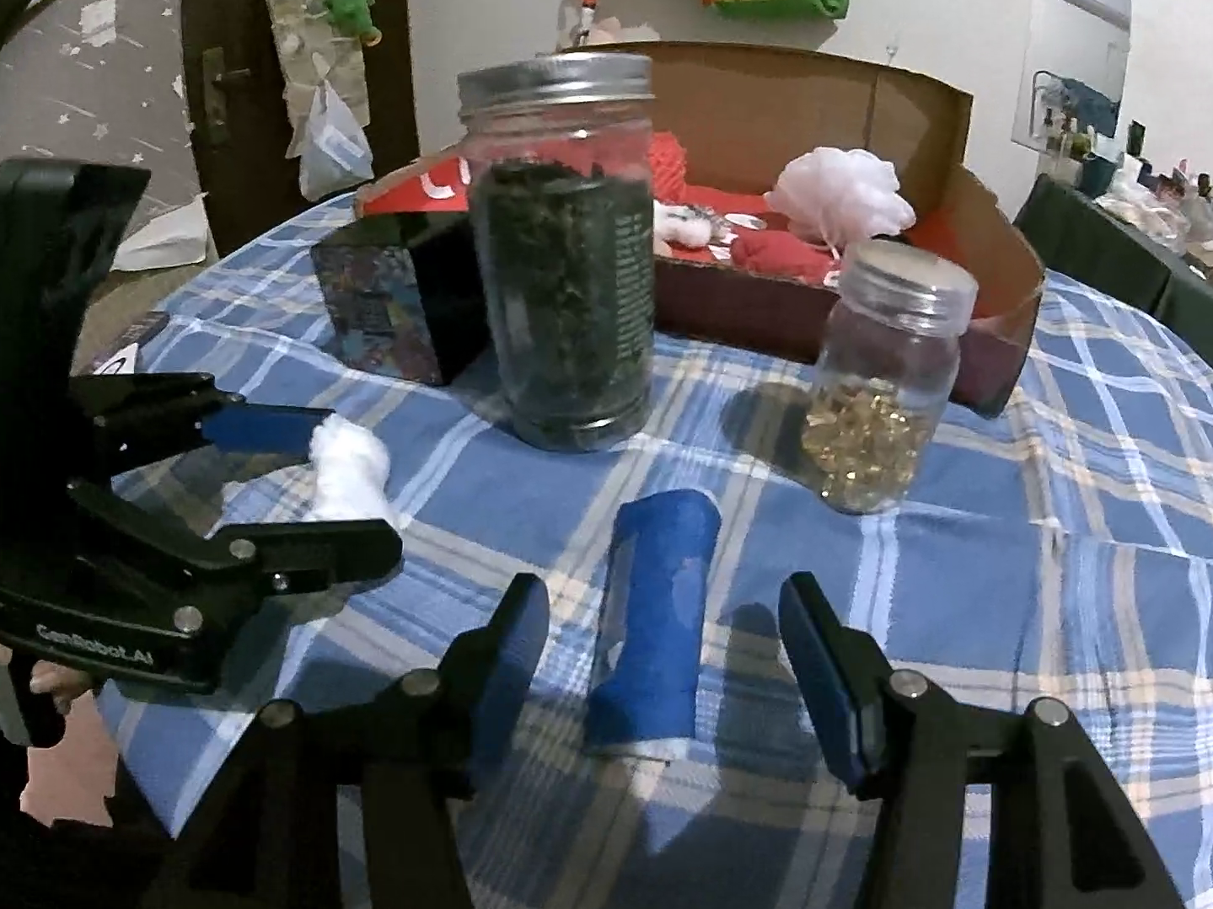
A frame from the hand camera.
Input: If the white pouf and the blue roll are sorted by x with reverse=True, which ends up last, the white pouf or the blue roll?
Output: the blue roll
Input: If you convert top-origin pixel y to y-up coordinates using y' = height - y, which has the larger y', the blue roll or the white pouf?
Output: the white pouf
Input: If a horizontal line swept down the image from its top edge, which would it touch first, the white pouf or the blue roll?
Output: the white pouf
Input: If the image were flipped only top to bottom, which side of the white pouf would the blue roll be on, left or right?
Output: left
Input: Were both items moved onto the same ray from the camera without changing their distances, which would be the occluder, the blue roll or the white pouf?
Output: the blue roll
